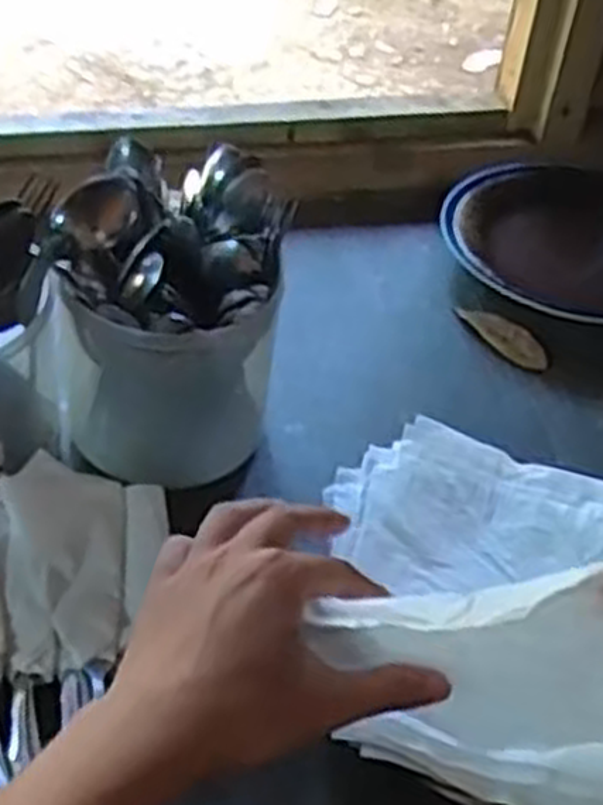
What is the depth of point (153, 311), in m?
0.606
